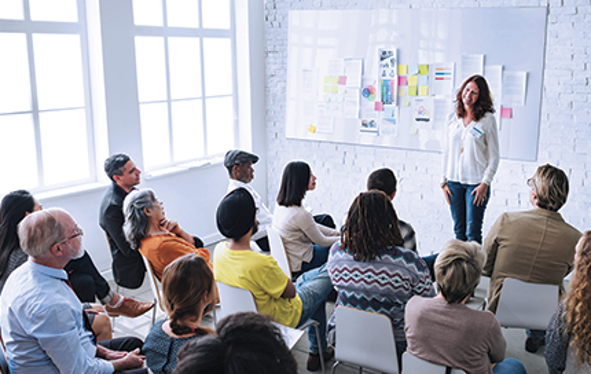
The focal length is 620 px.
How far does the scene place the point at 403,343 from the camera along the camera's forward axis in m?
3.05

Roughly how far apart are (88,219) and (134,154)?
715 mm

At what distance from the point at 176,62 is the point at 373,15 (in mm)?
1981

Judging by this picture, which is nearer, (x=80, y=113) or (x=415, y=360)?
(x=415, y=360)

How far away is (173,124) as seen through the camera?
6331 mm

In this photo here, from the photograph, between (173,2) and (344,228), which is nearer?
(344,228)

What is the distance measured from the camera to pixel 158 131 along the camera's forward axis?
6.19 meters

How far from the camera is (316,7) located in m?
6.52

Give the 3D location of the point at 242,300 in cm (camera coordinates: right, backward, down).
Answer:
(-26, -305, 56)

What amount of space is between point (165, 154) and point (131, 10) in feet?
4.79

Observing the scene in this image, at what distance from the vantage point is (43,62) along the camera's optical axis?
16.6 ft

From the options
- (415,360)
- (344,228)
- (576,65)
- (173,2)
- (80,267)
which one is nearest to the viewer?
(415,360)

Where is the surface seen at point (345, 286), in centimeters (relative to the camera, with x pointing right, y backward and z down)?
(25, -308, 49)

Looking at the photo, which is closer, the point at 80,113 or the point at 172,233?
the point at 172,233

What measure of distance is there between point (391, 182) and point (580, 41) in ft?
7.46

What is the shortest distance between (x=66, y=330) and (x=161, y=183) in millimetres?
3578

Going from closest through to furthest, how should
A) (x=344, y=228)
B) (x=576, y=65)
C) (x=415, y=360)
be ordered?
(x=415, y=360) → (x=344, y=228) → (x=576, y=65)

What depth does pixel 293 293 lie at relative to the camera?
3.20m

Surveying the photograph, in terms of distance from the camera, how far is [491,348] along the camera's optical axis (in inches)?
94.5

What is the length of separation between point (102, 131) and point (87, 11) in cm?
97

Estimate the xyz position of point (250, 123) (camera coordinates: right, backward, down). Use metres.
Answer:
(-0.49, -6.92, -0.70)

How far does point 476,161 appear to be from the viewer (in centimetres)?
483

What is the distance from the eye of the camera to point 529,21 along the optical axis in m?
5.17
